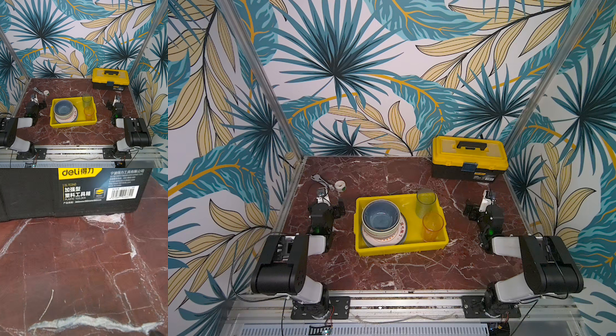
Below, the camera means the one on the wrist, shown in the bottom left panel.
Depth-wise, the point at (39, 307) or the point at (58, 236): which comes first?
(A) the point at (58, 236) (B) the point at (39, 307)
B
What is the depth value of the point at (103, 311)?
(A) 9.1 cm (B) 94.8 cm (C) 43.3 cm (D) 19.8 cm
D
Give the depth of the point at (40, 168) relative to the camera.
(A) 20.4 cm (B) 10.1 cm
A
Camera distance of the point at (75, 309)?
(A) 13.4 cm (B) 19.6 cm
B
